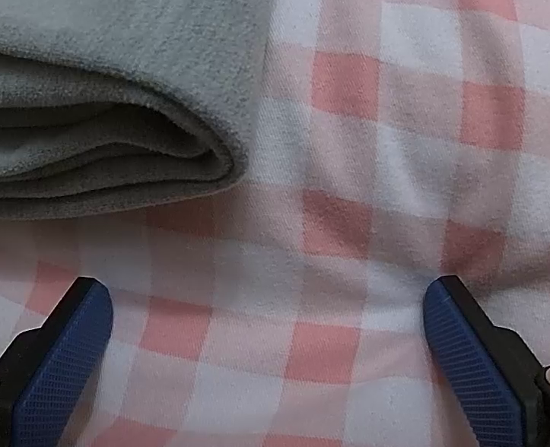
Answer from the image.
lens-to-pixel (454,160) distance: 9.6 centimetres
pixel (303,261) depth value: 10.0 centimetres
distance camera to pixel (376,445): 9.1 centimetres
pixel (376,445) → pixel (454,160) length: 6.4 centimetres
